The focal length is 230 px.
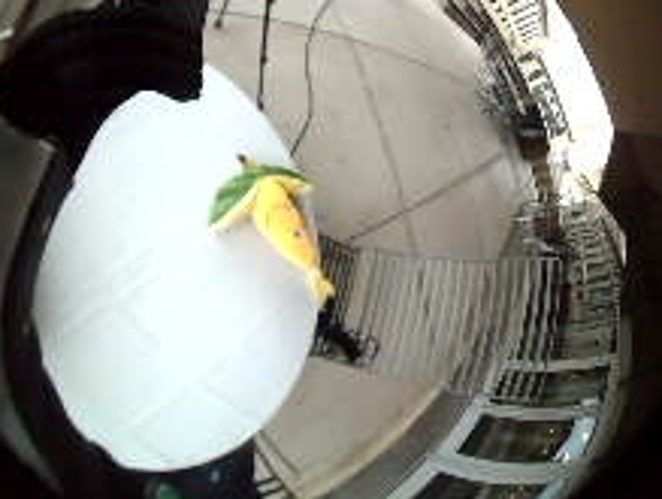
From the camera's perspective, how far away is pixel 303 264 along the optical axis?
34.8cm

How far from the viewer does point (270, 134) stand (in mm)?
316

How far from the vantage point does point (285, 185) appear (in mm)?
305

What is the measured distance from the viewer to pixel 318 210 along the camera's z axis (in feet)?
3.92

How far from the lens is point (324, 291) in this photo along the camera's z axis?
404 mm

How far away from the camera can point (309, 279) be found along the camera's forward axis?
37.6 centimetres

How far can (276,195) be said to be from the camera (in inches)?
11.28

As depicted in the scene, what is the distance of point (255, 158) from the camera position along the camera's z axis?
306mm
